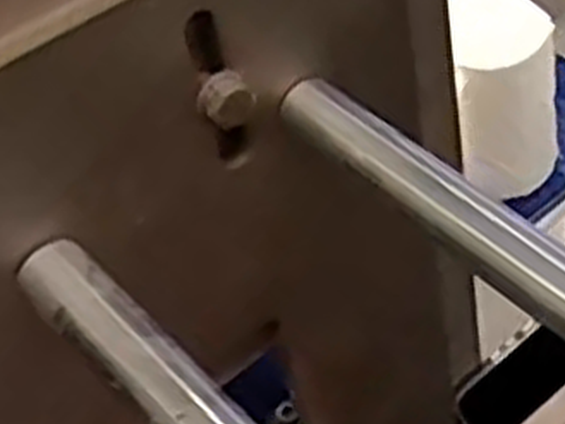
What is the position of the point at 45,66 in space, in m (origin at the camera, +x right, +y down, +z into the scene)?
(-0.075, -0.047, 0.383)

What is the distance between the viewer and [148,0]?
387 millimetres

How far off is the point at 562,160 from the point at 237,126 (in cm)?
48.7

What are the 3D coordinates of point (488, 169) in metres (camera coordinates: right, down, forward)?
(0.145, -0.030, 0.812)

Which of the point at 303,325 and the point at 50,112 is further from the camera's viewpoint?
the point at 303,325

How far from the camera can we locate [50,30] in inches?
14.83

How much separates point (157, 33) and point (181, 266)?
104mm

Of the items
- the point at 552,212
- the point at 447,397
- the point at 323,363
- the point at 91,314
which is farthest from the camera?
the point at 552,212

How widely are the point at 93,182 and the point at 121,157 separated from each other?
0.042 feet

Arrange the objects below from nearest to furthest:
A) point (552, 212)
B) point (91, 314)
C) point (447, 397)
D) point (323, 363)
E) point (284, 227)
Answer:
point (91, 314) → point (284, 227) → point (323, 363) → point (447, 397) → point (552, 212)

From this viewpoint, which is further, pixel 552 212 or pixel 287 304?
pixel 552 212

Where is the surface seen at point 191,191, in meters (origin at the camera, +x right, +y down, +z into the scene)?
(-0.033, -0.008, 0.439)

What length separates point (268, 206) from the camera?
0.464 meters

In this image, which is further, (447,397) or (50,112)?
(447,397)

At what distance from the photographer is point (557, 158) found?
0.844 m

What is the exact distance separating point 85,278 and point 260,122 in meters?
0.089

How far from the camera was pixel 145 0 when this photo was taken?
0.387 m

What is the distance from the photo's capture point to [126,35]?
1.279 ft

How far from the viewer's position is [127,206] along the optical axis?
42.5 cm

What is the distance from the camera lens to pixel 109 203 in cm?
42.0

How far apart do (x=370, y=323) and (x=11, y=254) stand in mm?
196

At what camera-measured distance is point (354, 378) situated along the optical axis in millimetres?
564

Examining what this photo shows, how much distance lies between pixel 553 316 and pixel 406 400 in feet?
0.851
